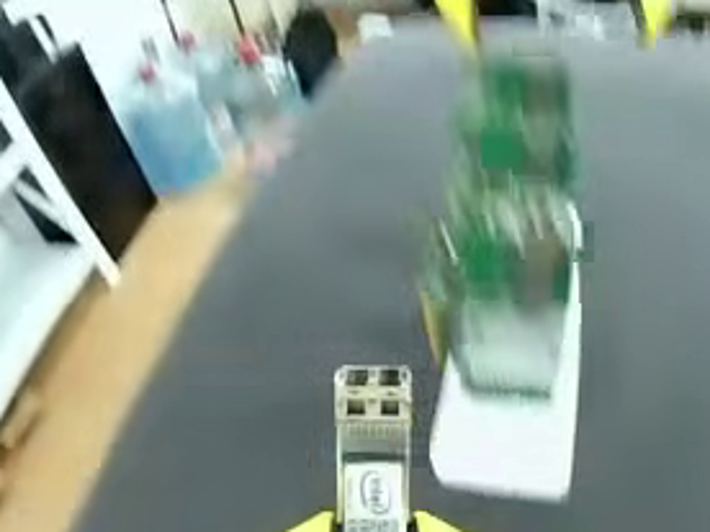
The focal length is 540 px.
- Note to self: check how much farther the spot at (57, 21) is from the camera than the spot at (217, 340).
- 51.6 inches
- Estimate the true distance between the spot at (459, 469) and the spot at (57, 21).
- 84.6 inches
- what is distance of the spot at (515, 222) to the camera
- 8.2 inches
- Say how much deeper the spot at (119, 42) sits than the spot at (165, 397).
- 66.5 inches
